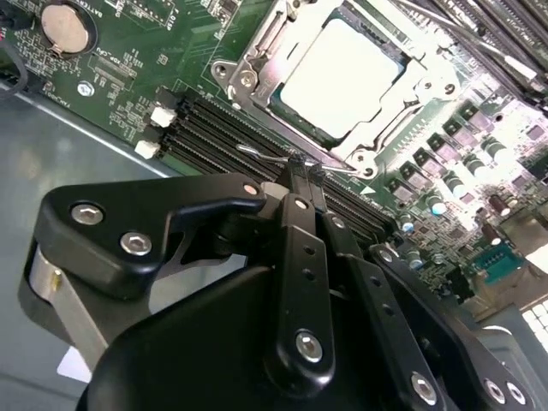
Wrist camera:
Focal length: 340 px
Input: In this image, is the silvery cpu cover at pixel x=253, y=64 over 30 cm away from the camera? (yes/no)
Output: No.
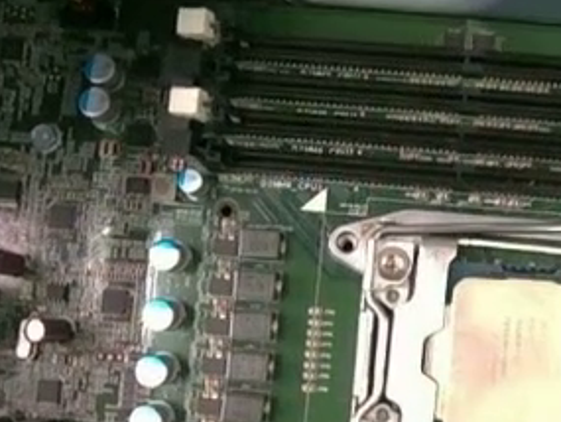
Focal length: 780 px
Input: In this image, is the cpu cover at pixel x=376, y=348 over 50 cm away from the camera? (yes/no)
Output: No.
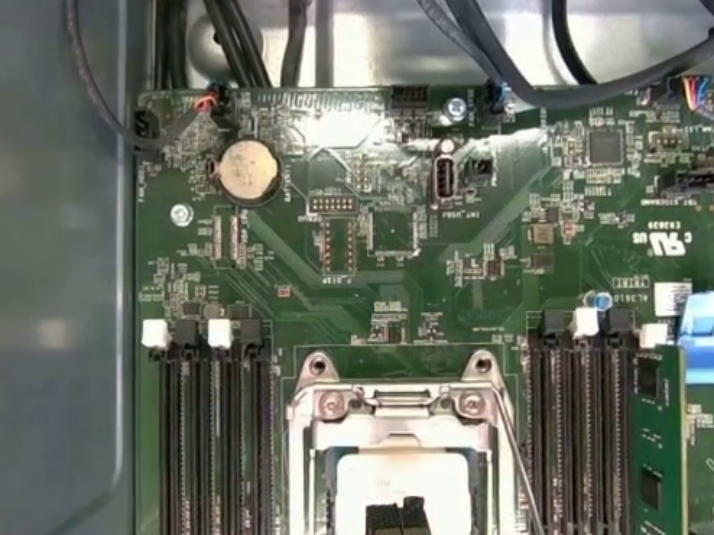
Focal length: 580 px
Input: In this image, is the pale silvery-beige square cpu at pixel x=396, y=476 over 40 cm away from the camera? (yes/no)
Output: No.
